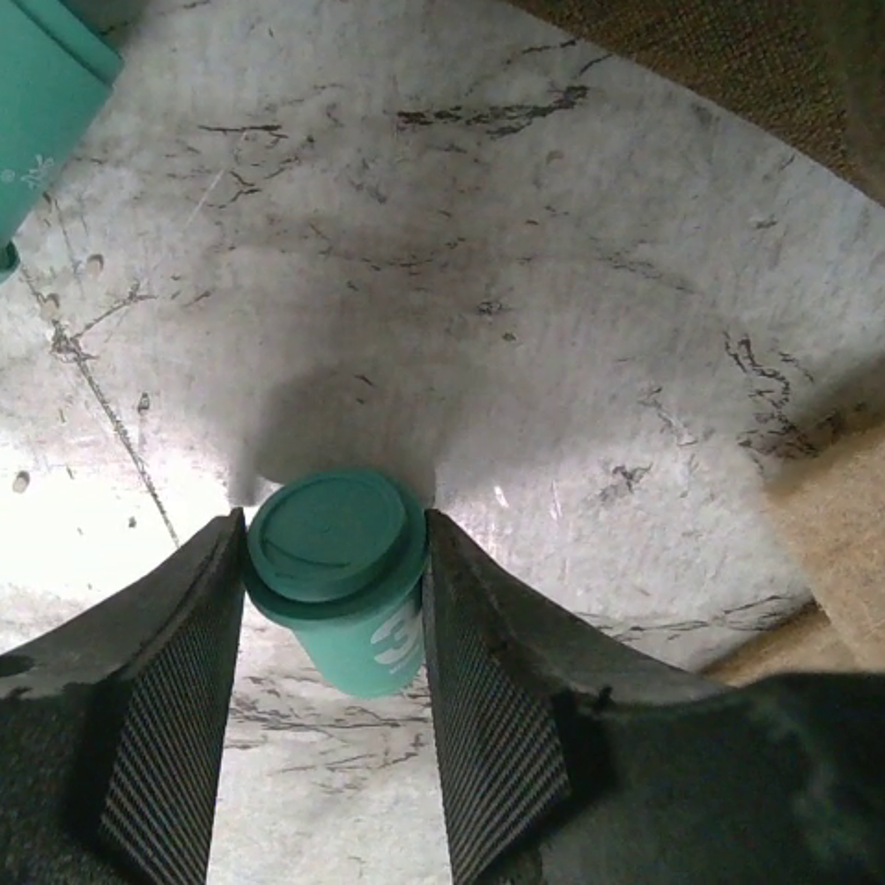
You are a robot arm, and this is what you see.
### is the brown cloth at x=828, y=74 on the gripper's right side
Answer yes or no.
Yes

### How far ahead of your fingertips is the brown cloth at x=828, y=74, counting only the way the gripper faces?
2.7 cm

